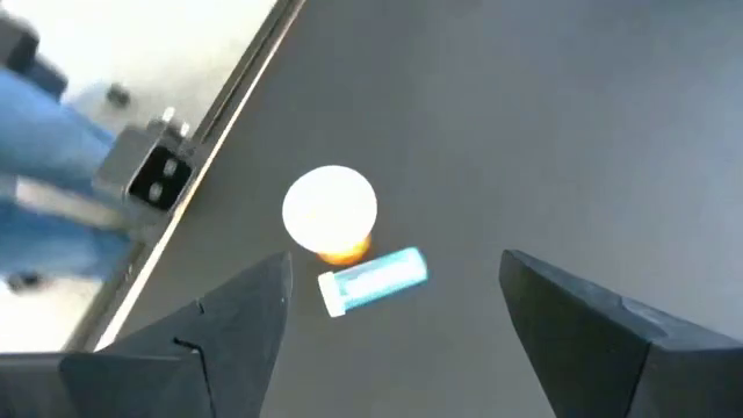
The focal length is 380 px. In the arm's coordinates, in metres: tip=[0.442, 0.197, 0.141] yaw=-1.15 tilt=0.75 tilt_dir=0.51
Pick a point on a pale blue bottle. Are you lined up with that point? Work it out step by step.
Pale blue bottle: pixel (374, 280)
Spot straight below the gripper: (406, 320)
Error right in the image ≈ -0.018 m
Error up in the image ≈ 0.022 m
Image right, in the arm's axes = (cos(yaw), sin(yaw)) = (cos(-1.15), sin(-1.15)) = (0.408, -0.913)
Image up, in the arm's axes = (-sin(yaw), cos(yaw)) = (0.913, 0.408)
Move = error right × image right + error up × image up = -0.018 × (0.408, -0.913) + 0.022 × (0.913, 0.408) = (0.013, 0.025) m
New position = tip + move = (0.442, 0.197) + (0.013, 0.025) = (0.455, 0.222) m
Length of the move = √(0.013² + 0.025²) = 0.028 m
Lined up (within 0.02 m)? 0.028 ≥ 0.02, so no
